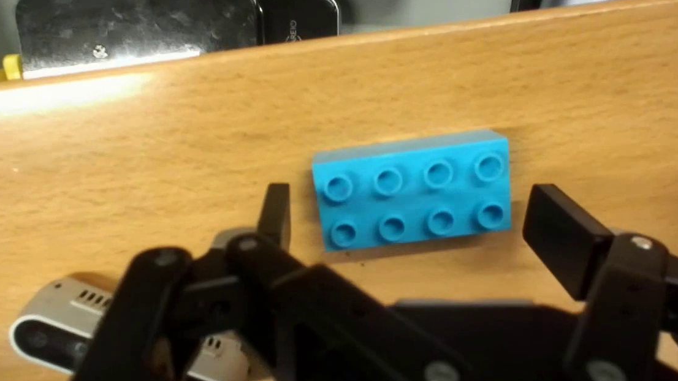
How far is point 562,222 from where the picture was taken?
0.141m

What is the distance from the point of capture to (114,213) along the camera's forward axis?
16.9cm

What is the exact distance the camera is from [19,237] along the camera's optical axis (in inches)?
6.77

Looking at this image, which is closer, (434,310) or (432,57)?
(434,310)

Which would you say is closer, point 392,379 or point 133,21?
point 392,379

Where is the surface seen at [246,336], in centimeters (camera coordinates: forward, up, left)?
(11.4, -3.7, 2.4)

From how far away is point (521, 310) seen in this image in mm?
95

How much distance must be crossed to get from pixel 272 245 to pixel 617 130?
5.14 inches

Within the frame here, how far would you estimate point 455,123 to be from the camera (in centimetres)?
16.1

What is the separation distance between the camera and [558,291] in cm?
18.6

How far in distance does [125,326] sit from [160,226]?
0.301 feet

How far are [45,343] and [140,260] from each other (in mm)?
91

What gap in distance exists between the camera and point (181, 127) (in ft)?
0.525

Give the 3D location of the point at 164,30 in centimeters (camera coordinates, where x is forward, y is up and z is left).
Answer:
(25.9, 9.3, 10.2)

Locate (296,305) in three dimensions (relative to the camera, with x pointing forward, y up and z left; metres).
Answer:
(0.089, -0.023, 0.008)

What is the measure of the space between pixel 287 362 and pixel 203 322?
0.026m

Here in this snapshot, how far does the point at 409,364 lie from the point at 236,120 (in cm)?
11.4

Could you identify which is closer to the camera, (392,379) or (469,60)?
(392,379)

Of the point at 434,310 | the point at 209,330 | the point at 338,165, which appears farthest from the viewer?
the point at 338,165

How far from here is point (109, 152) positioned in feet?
0.533

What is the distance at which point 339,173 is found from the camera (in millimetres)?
149

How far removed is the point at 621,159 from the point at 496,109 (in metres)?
0.050

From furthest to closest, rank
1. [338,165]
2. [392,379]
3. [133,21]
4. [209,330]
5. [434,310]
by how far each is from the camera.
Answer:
[133,21], [338,165], [209,330], [434,310], [392,379]
